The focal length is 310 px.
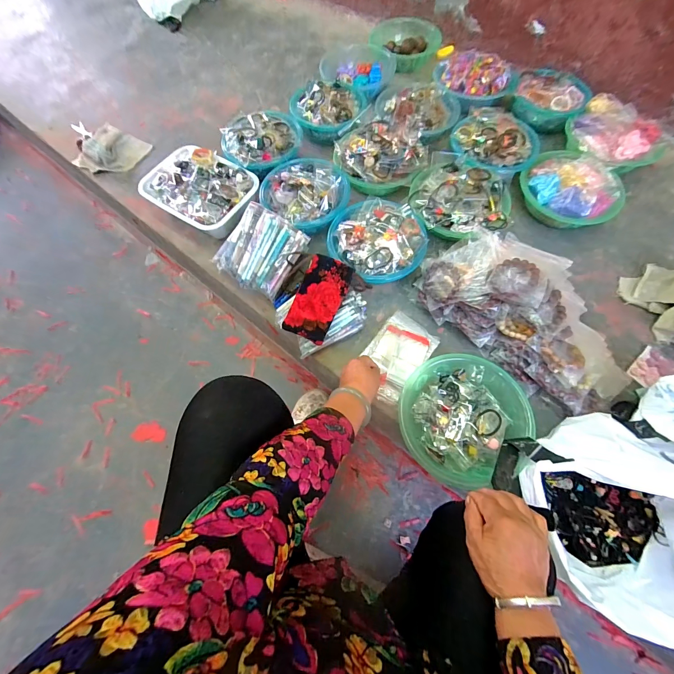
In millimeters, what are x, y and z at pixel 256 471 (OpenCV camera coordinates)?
(-82, 136, 319)

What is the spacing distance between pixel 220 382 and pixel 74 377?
816mm

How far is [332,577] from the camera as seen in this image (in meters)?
0.388

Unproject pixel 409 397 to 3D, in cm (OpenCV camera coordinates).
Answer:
(14.1, 11.8, 60.8)

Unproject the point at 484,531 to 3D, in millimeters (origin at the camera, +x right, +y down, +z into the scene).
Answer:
(170, 225, 363)

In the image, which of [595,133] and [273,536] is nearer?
[273,536]

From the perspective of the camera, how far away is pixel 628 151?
0.794m

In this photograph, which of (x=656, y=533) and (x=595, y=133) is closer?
(x=656, y=533)

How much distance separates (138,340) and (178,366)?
163mm

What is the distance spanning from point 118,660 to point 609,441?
69.3 centimetres

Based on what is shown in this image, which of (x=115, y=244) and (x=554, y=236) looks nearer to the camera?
(x=554, y=236)

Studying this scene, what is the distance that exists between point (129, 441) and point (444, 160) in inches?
43.32

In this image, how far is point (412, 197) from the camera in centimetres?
77.8

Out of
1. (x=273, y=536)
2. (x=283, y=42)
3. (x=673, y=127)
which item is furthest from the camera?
(x=283, y=42)

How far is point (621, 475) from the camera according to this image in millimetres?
473

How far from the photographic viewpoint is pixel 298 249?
2.354 feet

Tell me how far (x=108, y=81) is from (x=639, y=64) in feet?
5.654

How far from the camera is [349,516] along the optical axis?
2.435ft

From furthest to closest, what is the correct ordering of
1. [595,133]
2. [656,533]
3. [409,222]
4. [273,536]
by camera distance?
[595,133]
[409,222]
[656,533]
[273,536]

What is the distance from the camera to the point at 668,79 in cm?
87.3

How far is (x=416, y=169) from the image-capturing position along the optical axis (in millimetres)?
807

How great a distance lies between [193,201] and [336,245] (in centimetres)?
38.9

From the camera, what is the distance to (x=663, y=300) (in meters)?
0.692
